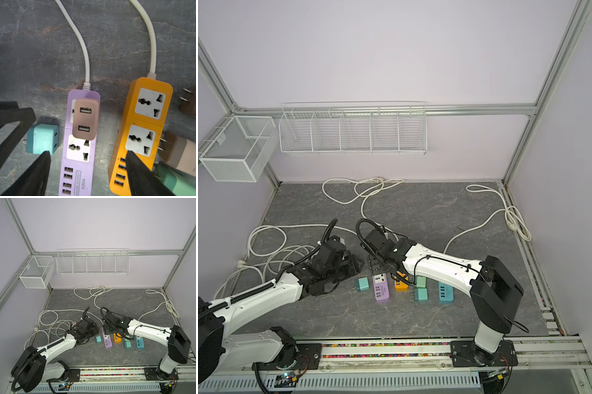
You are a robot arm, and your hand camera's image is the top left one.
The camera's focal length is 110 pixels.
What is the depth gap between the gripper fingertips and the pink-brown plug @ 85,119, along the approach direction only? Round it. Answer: Approx. 3 cm.
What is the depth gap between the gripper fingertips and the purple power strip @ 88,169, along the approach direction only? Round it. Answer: Approx. 4 cm.
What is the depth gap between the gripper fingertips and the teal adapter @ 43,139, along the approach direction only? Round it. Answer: Approx. 7 cm.
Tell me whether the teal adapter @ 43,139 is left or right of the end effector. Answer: Left.
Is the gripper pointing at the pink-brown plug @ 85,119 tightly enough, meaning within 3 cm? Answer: Yes.
